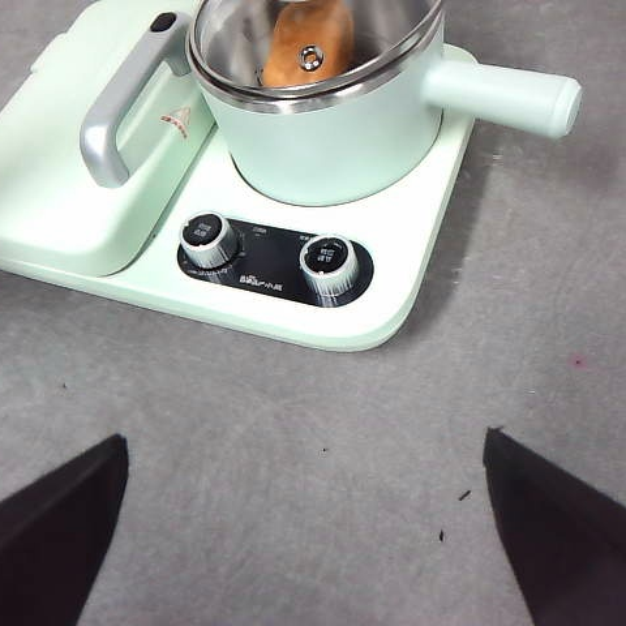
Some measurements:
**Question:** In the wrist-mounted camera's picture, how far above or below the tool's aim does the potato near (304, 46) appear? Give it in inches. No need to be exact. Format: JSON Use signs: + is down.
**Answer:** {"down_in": -4}

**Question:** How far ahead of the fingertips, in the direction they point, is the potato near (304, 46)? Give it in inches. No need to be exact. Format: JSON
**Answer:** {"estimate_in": 11}

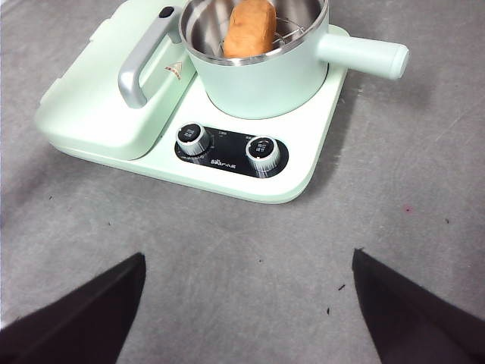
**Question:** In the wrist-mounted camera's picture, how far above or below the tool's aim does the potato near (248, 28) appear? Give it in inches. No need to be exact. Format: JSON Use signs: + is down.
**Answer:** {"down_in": -4}

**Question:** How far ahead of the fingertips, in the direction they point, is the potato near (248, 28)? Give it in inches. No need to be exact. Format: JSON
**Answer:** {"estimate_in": 11}

